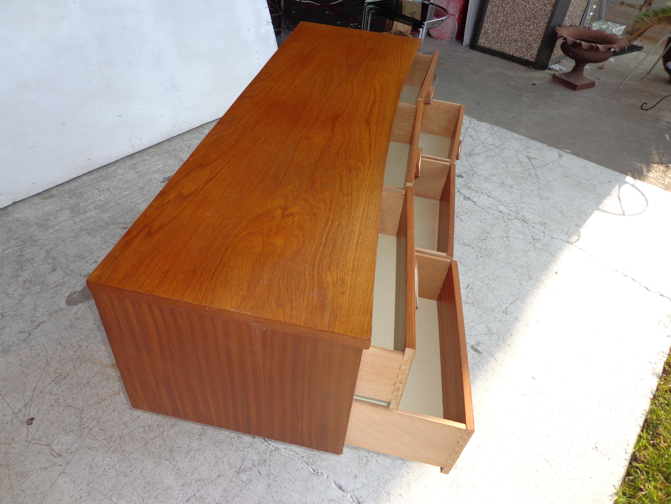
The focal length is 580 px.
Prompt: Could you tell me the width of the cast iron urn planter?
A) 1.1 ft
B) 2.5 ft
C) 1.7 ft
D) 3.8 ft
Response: A)

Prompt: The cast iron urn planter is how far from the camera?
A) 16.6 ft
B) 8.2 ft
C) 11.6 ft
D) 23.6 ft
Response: C)

